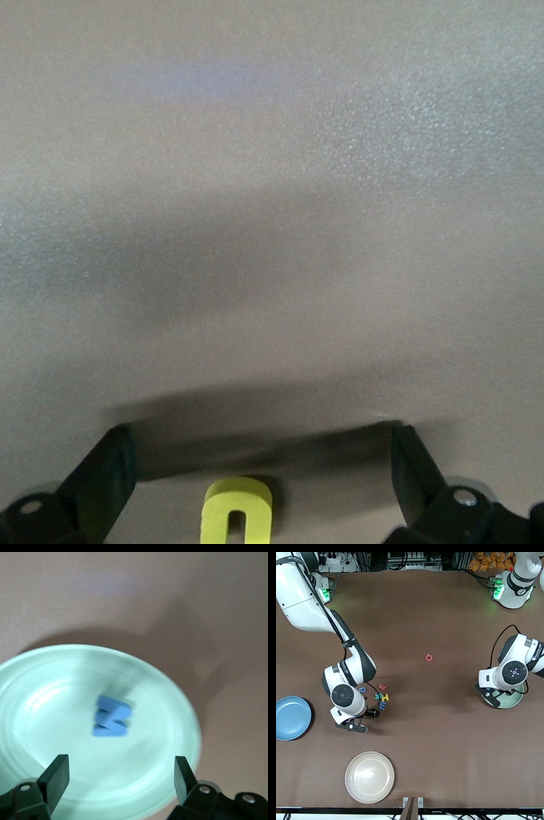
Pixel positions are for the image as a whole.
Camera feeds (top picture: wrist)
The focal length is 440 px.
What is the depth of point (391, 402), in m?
0.145
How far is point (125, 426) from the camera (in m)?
0.144
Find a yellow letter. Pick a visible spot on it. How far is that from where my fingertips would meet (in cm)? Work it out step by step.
Where the fingertips would meet: at (263, 433), depth ~ 16.4 cm
Yellow letter: at (236, 512), depth ~ 15.1 cm
Ahead = object depth - fingertip depth = 15.1 - 16.4 = -1.3 cm
Right of the fingertips ~ -0.9 cm
Down from the fingertips ~ 2.3 cm
Distance = sqrt(ahead**2 + right**2 + down**2) = sqrt((-1.3)**2 + (-0.9)**2 + 2.3**2) = 2.8 cm
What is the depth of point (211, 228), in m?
0.133
